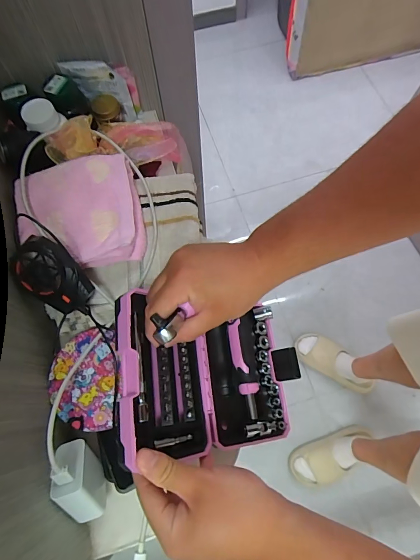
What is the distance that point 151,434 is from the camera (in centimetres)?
28.5

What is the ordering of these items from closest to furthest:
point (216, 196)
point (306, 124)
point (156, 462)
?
1. point (156, 462)
2. point (216, 196)
3. point (306, 124)

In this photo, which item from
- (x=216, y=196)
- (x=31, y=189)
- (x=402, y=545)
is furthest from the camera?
(x=216, y=196)

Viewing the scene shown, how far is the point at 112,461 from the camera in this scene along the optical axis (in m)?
0.343

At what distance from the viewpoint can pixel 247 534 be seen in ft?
0.740

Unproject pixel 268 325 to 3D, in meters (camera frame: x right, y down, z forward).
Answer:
(0.070, 0.054, 0.400)

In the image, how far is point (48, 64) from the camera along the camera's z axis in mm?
421

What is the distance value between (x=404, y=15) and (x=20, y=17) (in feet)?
5.845

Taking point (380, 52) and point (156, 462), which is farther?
point (380, 52)

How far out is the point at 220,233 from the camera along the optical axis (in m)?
1.351

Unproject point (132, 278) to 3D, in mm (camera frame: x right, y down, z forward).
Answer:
(-88, -1, 378)

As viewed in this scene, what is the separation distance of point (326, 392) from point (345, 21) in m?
1.499

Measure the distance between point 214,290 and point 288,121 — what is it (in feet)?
4.863

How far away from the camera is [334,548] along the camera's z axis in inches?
8.41

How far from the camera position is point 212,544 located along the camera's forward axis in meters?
0.228

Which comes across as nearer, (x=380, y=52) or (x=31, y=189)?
(x=31, y=189)

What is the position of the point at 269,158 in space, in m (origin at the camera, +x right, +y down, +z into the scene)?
(0.253, -0.519, 1.425)

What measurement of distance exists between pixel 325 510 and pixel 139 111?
46.57 inches

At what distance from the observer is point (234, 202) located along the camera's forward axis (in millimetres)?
1362

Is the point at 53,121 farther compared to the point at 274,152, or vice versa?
the point at 274,152

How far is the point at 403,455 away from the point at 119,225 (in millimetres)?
731

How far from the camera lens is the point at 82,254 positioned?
1.157 ft

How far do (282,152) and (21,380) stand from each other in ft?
4.567
